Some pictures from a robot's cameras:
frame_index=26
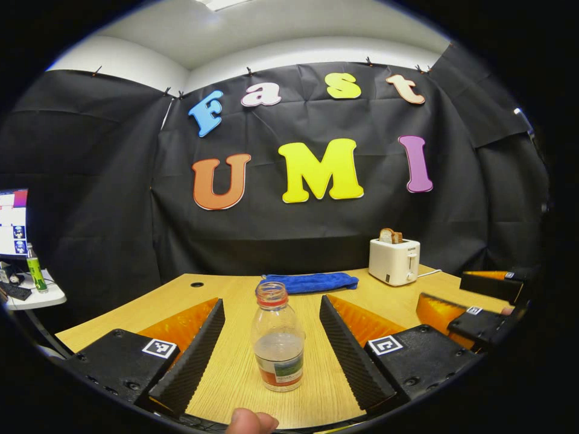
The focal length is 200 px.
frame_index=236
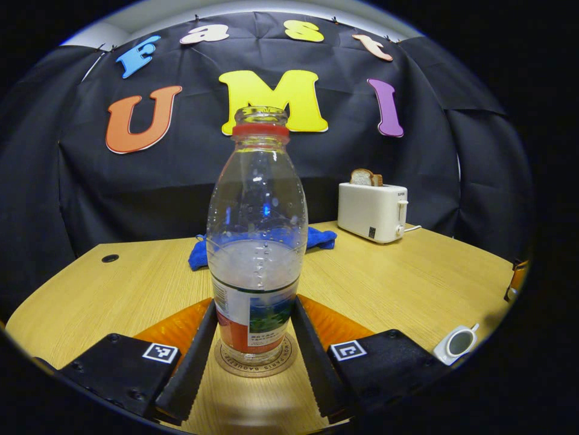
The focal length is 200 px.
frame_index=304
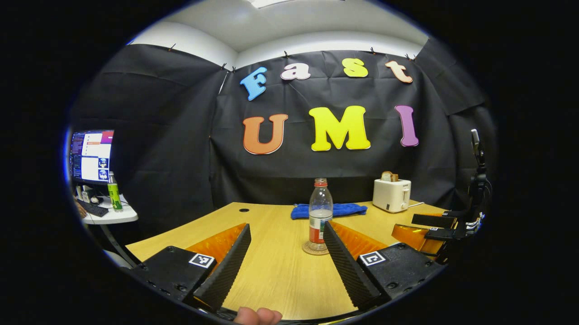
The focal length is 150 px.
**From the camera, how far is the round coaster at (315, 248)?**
Close to 29.8 centimetres.

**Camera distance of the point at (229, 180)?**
The point at (229, 180) sits about 85.8 centimetres away.

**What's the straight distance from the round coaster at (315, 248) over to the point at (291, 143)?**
That's roughly 63.2 centimetres.

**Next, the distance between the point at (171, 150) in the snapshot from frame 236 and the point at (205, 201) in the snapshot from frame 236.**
Somewhere around 20.6 centimetres.

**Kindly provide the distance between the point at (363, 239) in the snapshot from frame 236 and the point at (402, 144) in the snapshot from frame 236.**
That's roughly 50.5 centimetres.

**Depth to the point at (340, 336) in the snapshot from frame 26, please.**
About 9.8 centimetres from the camera.

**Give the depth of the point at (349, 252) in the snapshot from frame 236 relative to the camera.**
Close to 41.1 centimetres.

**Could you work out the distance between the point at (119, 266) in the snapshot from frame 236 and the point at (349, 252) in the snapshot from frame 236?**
About 51.1 centimetres.

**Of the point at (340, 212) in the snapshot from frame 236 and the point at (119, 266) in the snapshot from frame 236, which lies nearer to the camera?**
Going with the point at (119, 266) in the snapshot from frame 236.

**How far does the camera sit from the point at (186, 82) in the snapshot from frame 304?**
Its depth is about 62.6 centimetres.

